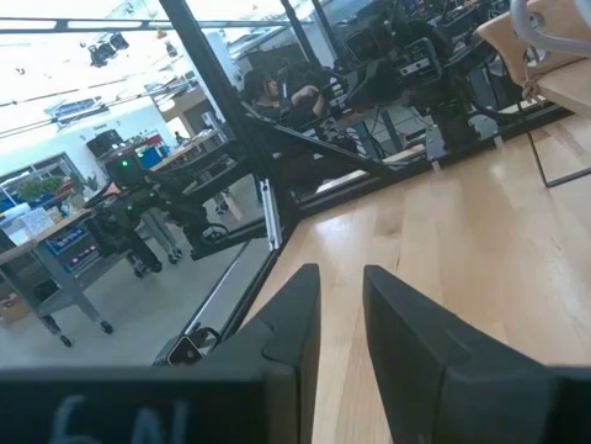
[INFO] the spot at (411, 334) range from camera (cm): 7.3
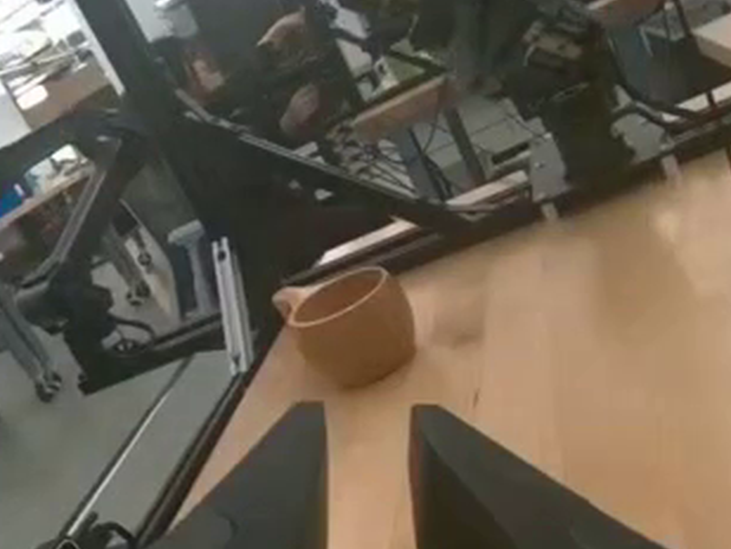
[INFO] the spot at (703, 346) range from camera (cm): 43.9
